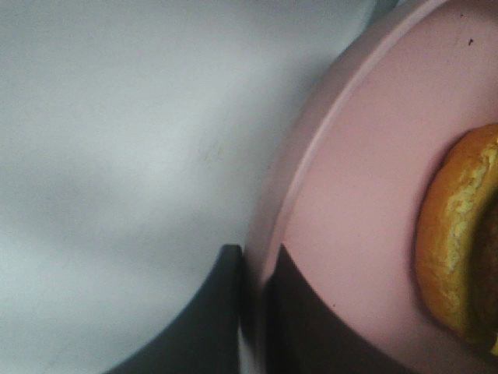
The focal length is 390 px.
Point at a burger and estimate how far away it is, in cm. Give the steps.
Location: (459, 234)
Opposite edges: (455, 142), (455, 333)
Apparent size = 333 - 142 = 191 px
True size: about 7.2 cm
Distance = focal length * true size / apparent size = 390 * 7.2 / 191 = 14.7 cm
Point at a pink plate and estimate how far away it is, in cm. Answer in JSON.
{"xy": [350, 195], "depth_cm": 13.2}
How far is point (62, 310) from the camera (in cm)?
18.8
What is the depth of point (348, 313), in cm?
13.9
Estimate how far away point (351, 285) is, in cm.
13.9
